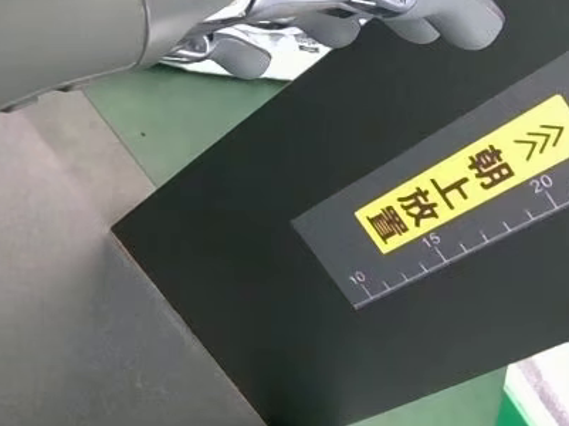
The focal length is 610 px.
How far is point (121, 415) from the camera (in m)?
0.232
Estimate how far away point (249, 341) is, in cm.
26.6
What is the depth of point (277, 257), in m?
0.245
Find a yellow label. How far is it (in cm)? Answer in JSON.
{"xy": [538, 138], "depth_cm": 19.0}
